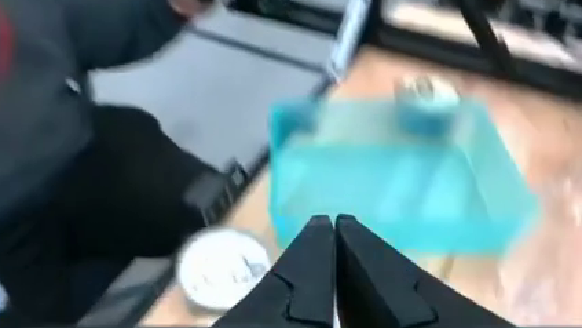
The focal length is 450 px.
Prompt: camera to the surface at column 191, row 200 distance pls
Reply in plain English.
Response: The surface at column 191, row 200 is at a depth of 43.5 cm.

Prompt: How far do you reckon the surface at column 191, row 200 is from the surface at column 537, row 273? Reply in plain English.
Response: The surface at column 191, row 200 and the surface at column 537, row 273 sit about 34.4 cm from each other.

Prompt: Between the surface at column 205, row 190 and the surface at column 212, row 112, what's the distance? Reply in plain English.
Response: Between the surface at column 205, row 190 and the surface at column 212, row 112, the distance is 150.1 cm.

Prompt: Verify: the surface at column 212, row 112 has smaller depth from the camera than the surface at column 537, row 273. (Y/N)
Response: N.

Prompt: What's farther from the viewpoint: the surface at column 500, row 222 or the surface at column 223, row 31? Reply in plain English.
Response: Between the surface at column 500, row 222 and the surface at column 223, row 31, the one lying at greater depth is the surface at column 223, row 31.

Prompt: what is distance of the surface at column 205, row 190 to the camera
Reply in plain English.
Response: The distance from the camera to the surface at column 205, row 190 is 44.4 cm.

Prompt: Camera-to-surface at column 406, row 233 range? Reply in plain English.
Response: Looking through the camera, the surface at column 406, row 233 is about 43.3 cm away.

